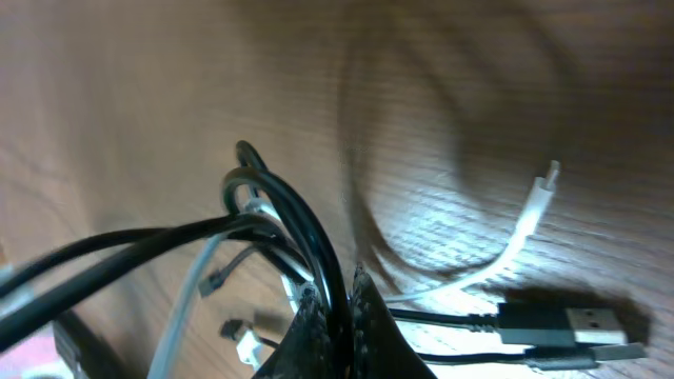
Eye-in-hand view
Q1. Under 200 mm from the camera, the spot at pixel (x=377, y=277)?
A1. Yes.

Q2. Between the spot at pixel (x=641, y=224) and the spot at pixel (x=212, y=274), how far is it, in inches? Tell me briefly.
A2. The spot at pixel (x=212, y=274) and the spot at pixel (x=641, y=224) are 9.1 in apart.

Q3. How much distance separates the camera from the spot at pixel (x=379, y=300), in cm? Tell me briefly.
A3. The camera sees the spot at pixel (x=379, y=300) at a depth of 8.2 cm.

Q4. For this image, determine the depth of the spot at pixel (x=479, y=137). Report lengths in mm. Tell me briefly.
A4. Looking through the camera, the spot at pixel (x=479, y=137) is about 121 mm away.

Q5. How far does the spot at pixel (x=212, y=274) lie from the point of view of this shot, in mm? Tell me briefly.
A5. The spot at pixel (x=212, y=274) lies at roughly 241 mm from the camera.

